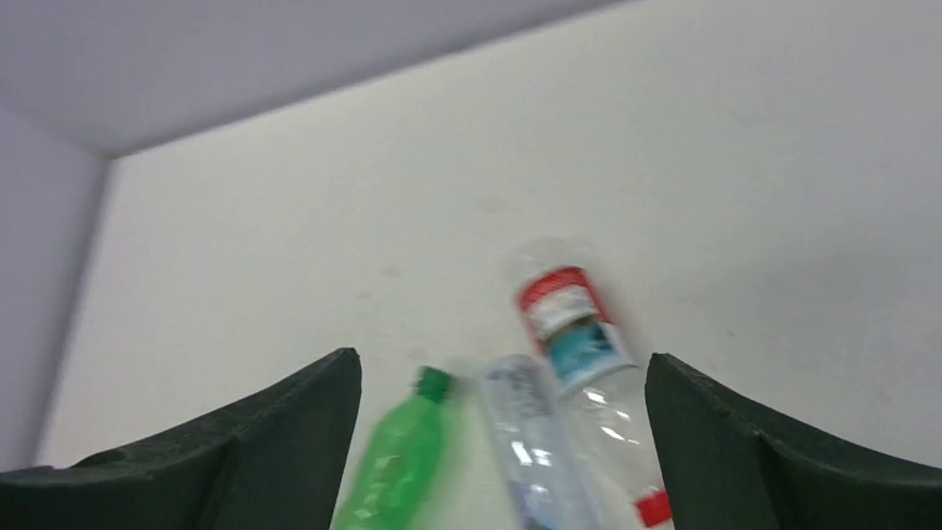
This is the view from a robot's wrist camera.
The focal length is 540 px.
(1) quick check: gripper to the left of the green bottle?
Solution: No
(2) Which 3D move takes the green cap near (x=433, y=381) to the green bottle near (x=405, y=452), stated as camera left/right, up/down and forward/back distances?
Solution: 18 mm to the left, then 50 mm down, then 27 mm back
